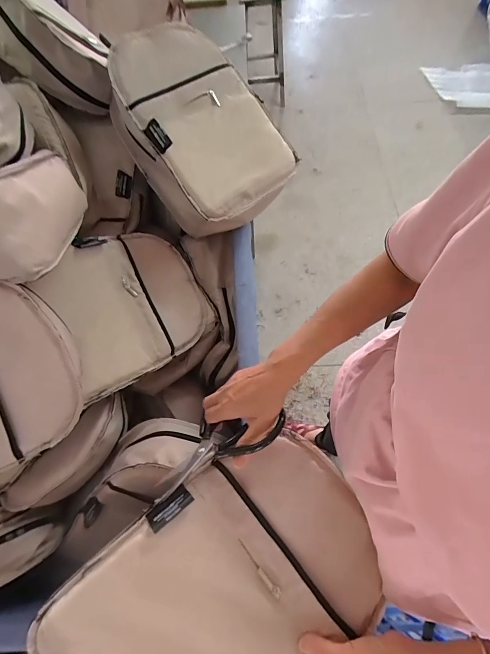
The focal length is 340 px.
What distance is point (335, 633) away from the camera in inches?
15.72

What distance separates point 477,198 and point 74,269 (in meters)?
0.60

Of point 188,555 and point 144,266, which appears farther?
point 144,266

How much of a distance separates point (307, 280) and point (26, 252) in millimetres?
1223

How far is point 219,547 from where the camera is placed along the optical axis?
16.37 inches

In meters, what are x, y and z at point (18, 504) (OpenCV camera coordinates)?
(-0.392, 0.306, 0.586)

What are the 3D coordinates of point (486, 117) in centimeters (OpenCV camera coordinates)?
(144.0, -125.2, 202.5)

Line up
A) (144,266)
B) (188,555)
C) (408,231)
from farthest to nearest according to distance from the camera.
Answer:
(144,266), (188,555), (408,231)

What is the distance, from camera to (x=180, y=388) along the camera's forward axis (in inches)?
31.20

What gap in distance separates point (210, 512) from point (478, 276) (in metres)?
0.39

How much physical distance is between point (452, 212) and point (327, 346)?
206mm

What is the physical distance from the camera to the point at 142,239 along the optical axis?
70.8cm

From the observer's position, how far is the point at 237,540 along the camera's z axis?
0.42 m

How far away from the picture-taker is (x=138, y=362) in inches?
25.58

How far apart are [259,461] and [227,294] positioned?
1.346ft

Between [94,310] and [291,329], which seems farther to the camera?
[291,329]

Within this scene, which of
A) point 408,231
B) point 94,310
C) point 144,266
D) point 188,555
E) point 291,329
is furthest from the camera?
point 291,329

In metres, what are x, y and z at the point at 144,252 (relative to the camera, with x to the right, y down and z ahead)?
(-0.210, -0.154, 0.707)

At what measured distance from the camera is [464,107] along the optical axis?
2033 millimetres

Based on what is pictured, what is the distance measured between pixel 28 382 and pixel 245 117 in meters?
0.64

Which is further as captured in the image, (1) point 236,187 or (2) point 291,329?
(2) point 291,329

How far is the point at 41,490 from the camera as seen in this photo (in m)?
0.59

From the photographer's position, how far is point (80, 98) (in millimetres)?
683
